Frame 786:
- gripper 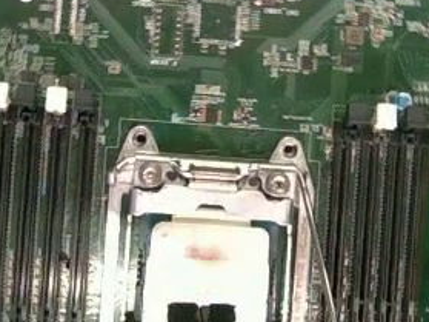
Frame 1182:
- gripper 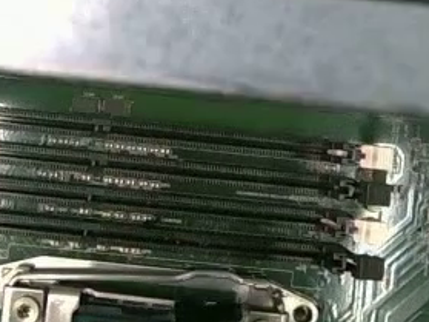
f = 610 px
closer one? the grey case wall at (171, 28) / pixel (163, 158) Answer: The grey case wall at (171, 28).
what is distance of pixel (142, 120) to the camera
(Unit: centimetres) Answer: 18.1 cm.
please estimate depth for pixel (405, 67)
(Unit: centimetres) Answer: 3.7 cm.
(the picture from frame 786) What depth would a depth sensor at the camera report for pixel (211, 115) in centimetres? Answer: 22.7 cm.
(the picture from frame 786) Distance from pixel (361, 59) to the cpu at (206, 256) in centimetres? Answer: 9.3 cm.
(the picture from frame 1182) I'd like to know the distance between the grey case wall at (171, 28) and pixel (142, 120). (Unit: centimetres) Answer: 14.7 cm.
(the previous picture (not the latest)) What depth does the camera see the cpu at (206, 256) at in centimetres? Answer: 22.3 cm.
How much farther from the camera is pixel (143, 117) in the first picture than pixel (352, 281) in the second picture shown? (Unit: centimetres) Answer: 3.3 cm.
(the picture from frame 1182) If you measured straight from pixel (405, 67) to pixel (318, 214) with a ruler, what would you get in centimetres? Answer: 15.3 cm.
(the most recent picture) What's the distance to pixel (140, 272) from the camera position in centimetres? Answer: 18.4 cm.
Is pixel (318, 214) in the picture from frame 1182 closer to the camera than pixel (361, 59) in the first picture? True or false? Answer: True.
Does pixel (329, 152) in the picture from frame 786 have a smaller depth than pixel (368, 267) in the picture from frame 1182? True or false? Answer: False.
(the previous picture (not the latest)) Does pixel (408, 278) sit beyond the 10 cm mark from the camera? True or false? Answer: True.
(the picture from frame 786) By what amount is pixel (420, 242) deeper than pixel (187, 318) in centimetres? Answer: 7.6 cm.
